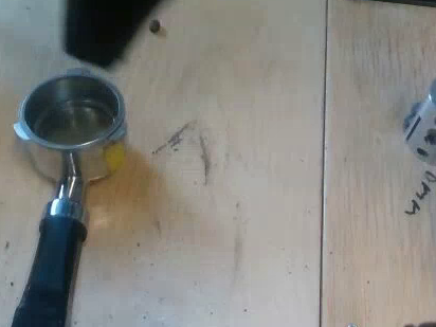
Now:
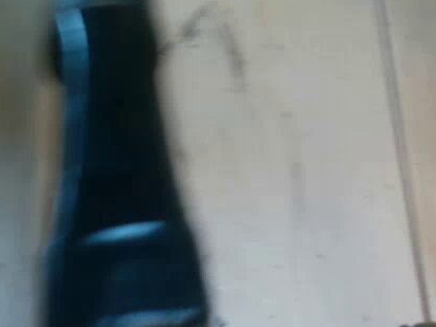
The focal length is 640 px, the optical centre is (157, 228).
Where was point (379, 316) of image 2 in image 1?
out of view
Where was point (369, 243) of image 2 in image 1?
[284, 305]
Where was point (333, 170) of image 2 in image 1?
[266, 249]
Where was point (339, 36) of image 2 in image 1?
[288, 153]
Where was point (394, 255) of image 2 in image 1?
[301, 316]
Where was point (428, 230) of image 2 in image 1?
[330, 301]
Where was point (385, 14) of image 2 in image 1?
[327, 141]
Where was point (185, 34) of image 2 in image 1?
[170, 141]
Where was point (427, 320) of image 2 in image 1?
out of view
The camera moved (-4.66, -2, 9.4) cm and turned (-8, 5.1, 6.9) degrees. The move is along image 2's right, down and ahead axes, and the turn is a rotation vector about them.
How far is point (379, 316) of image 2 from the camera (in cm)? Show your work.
Same point in image 1: out of view, so can't triangulate
Depth: about 25.0 cm
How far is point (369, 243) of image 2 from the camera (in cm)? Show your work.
Same point in image 1: (284, 305)
Lens distortion: small
With the camera's turn undone = (284, 305) rotated by (8, -5.1, -6.9) degrees = (228, 203)
Disparity in x = 228 - 369 = -141 px
Pixels from centre = 228 - 157 = 71 px
Depth = (focal length * move right - pixels from centre * move ahead) / disparity = (640 * (-4.66) - 71 * 9.4) / (-141) = (-2982.4 - 667.4) / (-141) = -3649.8 / (-141) = 25.9 cm
